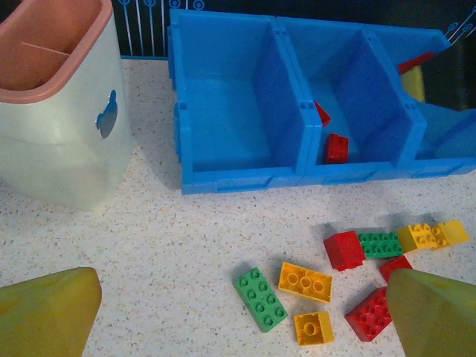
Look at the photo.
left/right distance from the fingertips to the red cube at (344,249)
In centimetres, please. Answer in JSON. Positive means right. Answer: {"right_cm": 12.7}
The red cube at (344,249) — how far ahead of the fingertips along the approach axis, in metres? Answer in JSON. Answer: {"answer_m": 0.213}
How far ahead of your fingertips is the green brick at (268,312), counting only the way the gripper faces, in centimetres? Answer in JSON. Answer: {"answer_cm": 14.9}
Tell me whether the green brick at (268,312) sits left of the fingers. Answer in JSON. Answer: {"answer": false}
